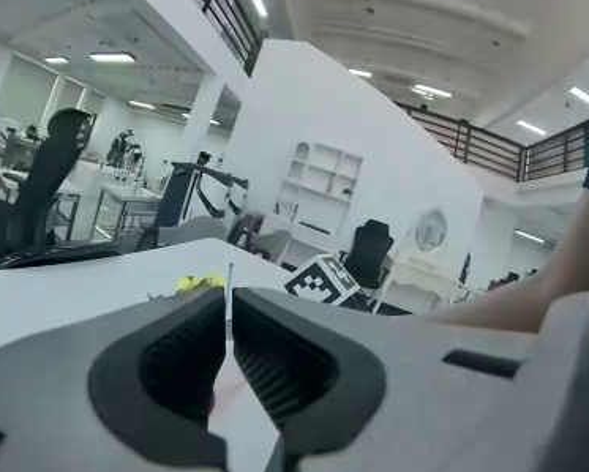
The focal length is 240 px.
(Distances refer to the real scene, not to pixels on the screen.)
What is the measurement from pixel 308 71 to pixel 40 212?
3700 mm

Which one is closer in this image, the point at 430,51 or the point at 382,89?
the point at 430,51

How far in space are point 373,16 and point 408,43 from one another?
46.90 inches

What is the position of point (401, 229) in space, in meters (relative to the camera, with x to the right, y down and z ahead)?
(1.439, -0.044, 3.283)

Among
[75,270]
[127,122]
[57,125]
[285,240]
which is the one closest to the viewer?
[75,270]

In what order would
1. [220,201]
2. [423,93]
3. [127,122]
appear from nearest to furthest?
1. [220,201]
2. [127,122]
3. [423,93]

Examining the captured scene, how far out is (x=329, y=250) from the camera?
308.3 cm

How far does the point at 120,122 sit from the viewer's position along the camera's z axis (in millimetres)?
4343

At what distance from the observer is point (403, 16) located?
4041 millimetres

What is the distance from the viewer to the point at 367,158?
3.189 m

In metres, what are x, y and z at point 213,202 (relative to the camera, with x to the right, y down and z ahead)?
(-0.839, -0.333, 2.406)

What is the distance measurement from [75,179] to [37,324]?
16.140 ft

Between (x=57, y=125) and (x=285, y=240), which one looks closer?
(x=57, y=125)

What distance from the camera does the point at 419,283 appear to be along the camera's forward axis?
10.000ft

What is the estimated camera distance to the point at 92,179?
317.6cm

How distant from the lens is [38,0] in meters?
0.845

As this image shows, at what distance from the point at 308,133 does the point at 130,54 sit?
9.196 feet

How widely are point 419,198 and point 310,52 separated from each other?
268.1 cm

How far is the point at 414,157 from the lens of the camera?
3170 mm

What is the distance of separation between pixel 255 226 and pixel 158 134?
160.86 inches

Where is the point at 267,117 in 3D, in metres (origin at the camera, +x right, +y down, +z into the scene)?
(-0.337, -1.739, 3.236)

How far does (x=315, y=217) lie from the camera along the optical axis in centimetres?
330.0

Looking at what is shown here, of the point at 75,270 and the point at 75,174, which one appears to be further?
the point at 75,174
